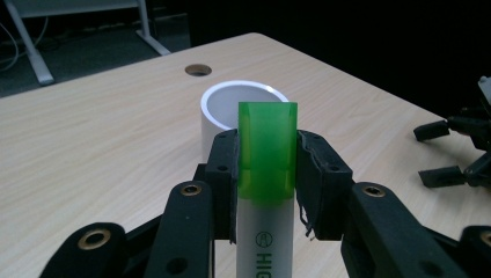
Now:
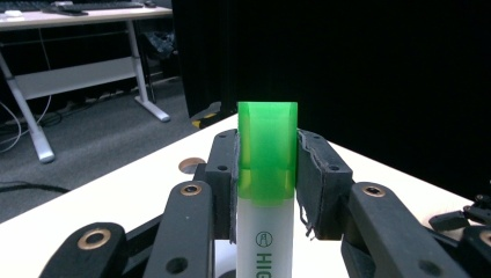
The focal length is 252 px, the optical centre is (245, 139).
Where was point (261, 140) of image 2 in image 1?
moved
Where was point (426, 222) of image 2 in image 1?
[410, 134]
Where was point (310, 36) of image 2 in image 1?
out of view
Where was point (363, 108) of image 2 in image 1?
[369, 51]
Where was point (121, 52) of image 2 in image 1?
out of view
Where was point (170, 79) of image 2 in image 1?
[174, 16]
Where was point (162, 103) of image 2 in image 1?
[165, 40]
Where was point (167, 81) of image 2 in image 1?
[170, 18]
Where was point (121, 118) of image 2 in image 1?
[121, 51]
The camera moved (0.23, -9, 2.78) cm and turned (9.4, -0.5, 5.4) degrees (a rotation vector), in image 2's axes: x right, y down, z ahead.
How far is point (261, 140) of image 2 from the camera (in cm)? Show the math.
Match in image 1: it moved, so can't triangulate
Depth by eye ≈ 9.3 cm
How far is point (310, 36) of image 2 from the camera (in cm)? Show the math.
Match in image 1: out of view, so can't triangulate
Depth by eye ≈ 98.2 cm
